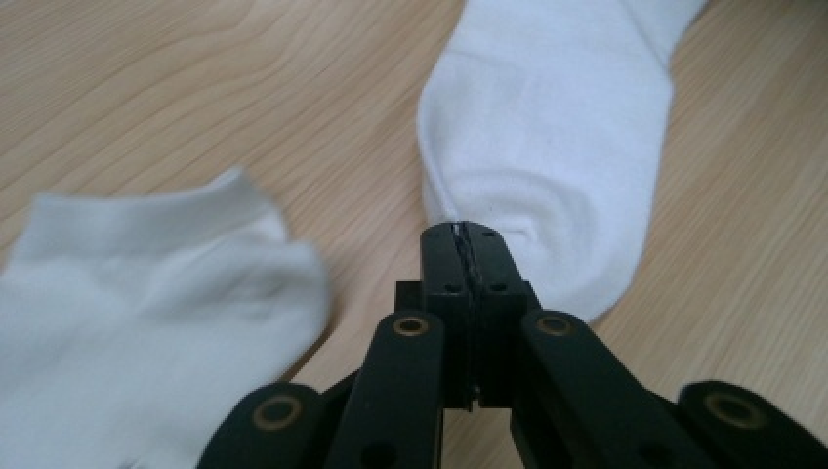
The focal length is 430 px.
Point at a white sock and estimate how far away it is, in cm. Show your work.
Pixel: (547, 92)
Endpoints: (421, 106), (656, 163)
Size in the image = √((656 - 421)² + (163 - 106)²) = 242 px
Actual size ≈ 7.6 cm
Depth = focal length × actual size / size in the image = 430 × 7.6 / 242 = 13.5 cm
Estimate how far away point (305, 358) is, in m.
0.118
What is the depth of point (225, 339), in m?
0.119
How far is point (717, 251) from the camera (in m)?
0.131
